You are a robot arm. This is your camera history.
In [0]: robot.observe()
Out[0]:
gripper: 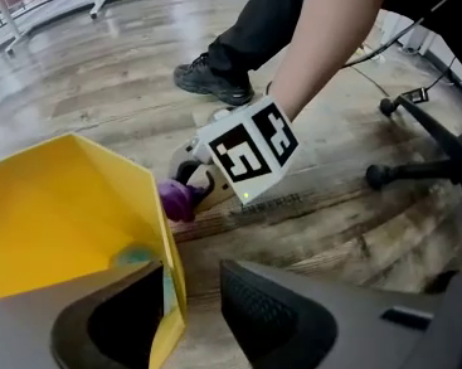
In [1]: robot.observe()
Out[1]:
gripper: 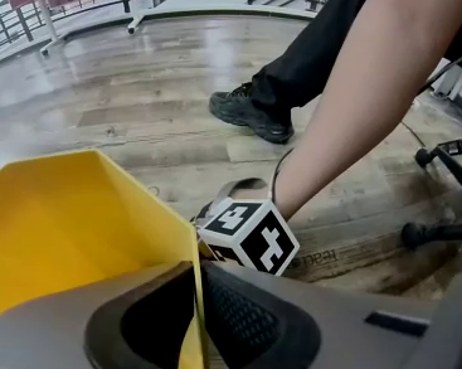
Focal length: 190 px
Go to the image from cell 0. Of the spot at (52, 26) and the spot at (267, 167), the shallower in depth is the spot at (267, 167).
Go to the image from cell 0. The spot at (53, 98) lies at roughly 523 mm from the camera.
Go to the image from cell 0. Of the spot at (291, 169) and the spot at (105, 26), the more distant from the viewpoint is the spot at (105, 26).
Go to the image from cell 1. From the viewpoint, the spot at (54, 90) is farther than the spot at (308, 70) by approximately 266 mm.
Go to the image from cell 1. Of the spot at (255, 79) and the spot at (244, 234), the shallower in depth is the spot at (244, 234).
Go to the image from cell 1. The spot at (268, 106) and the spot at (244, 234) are 415 mm apart.
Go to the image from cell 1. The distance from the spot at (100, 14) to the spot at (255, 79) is 2490 mm.
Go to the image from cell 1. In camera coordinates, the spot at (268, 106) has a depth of 489 mm.
